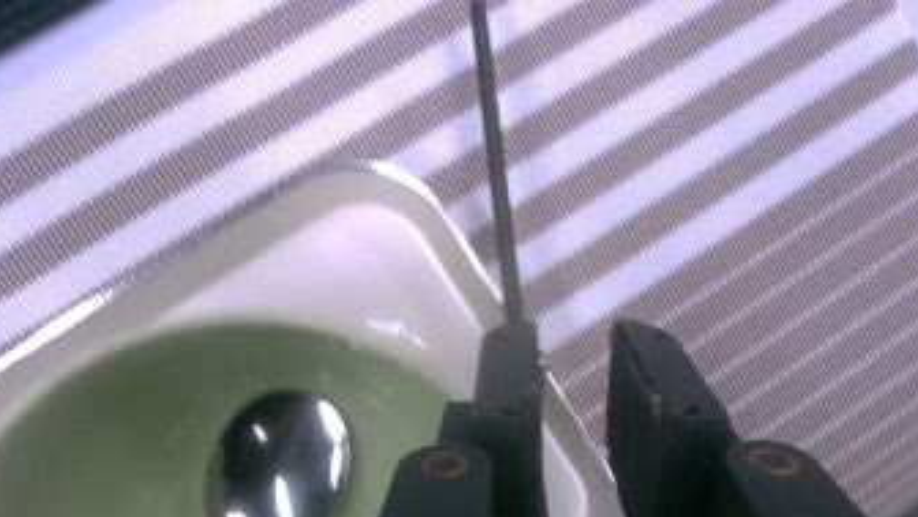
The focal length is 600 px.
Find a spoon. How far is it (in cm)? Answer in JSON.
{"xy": [280, 463], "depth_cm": 16.0}
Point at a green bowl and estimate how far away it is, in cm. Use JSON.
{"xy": [75, 510], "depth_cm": 13.9}
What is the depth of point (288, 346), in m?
0.149
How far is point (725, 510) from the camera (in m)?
0.069
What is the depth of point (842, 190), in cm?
20.3
